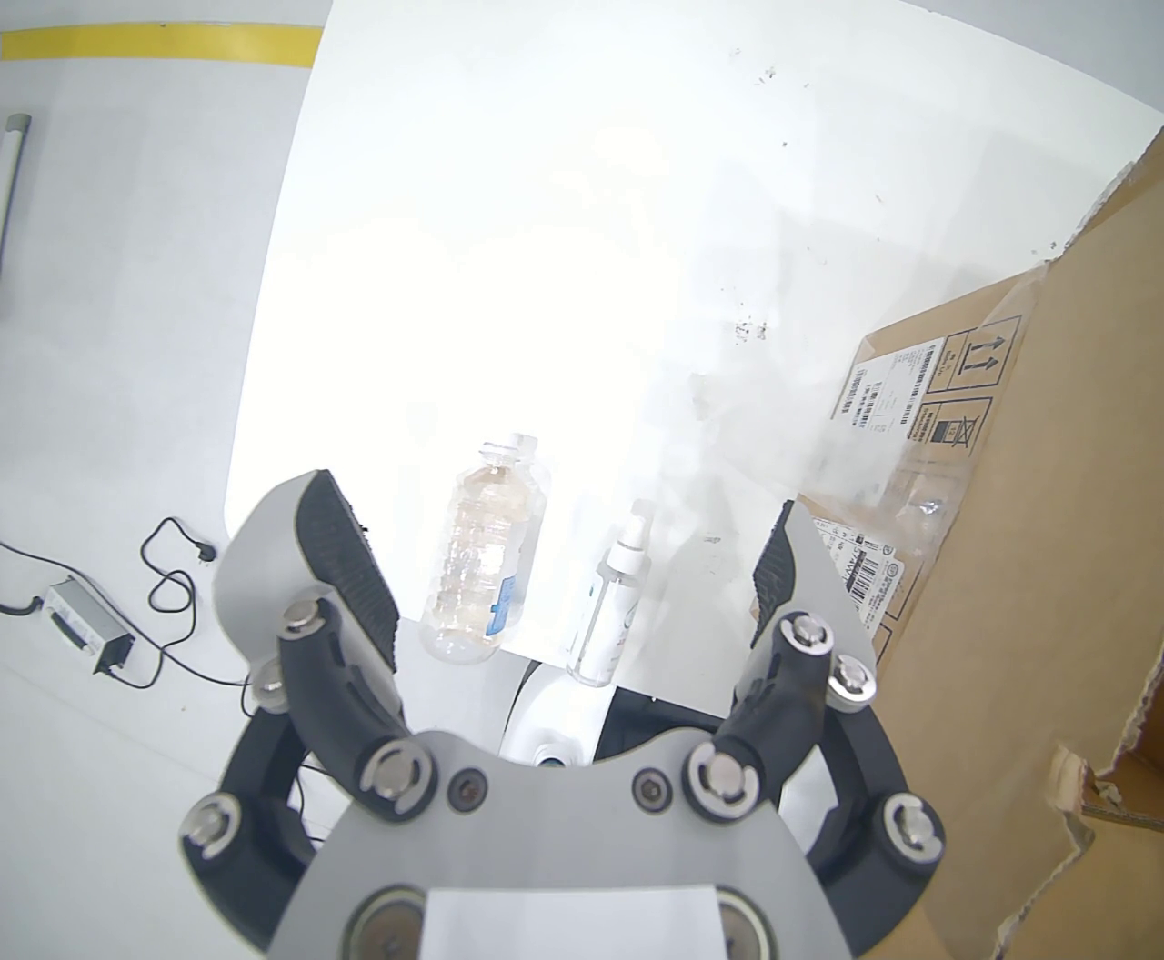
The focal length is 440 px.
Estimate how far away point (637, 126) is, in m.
0.32
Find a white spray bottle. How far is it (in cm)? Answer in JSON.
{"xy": [614, 605], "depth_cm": 33.2}
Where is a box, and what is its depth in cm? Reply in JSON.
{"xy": [1000, 510], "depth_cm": 14.7}
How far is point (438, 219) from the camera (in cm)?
34.4
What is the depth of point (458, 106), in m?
0.33
